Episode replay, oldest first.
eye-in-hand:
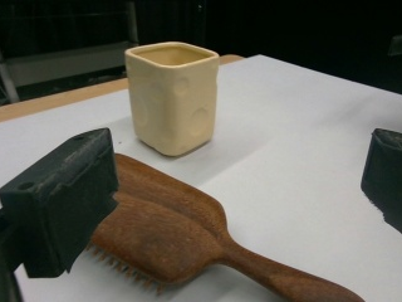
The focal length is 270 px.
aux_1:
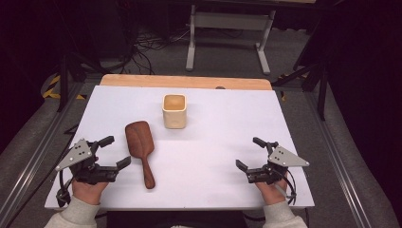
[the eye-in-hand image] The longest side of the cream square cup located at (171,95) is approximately one hundred forty-two millimetres.
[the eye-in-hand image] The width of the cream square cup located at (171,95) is ninety-eight millimetres.
